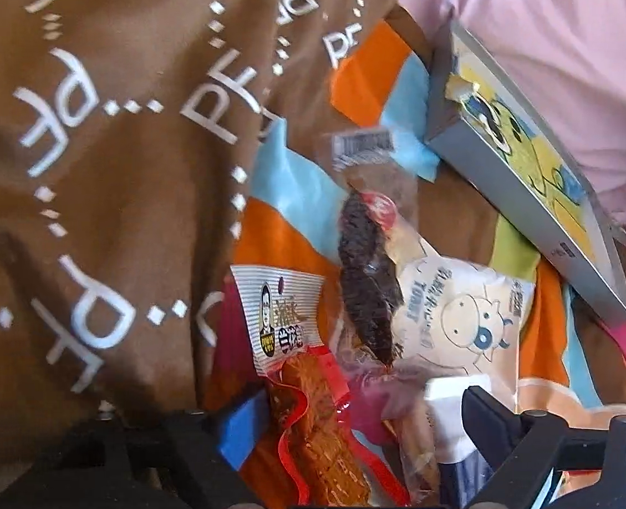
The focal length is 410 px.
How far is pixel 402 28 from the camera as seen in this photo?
35.1 centimetres

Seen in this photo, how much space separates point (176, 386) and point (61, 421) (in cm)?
3.7

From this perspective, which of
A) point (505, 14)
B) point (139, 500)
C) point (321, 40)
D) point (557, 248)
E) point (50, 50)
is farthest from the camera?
point (505, 14)

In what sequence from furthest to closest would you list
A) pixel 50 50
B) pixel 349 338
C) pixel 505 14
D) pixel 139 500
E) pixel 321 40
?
1. pixel 505 14
2. pixel 321 40
3. pixel 349 338
4. pixel 50 50
5. pixel 139 500

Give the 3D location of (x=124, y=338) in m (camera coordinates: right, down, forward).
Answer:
(-0.049, 0.020, 0.098)

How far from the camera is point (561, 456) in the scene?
0.07m

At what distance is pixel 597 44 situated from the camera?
39.8 cm

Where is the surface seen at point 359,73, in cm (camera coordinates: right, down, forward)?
(3.0, -13.1, 28.0)

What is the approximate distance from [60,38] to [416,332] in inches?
7.82

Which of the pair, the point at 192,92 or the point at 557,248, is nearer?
the point at 192,92

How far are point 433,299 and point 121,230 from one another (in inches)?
6.35

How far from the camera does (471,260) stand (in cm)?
28.6

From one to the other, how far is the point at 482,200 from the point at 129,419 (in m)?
0.29

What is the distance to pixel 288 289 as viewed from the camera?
17.7 centimetres

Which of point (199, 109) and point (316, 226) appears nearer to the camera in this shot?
point (199, 109)

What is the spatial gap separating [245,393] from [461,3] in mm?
469

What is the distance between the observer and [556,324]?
1.106ft

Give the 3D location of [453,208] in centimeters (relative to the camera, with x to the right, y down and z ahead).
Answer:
(10.3, -3.5, 29.4)

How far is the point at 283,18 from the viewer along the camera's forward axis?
189mm

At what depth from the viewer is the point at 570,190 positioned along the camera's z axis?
1.691ft

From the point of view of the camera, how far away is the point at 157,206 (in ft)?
0.40

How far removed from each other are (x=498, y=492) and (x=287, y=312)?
4.75 inches

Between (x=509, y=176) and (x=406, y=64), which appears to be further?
(x=406, y=64)
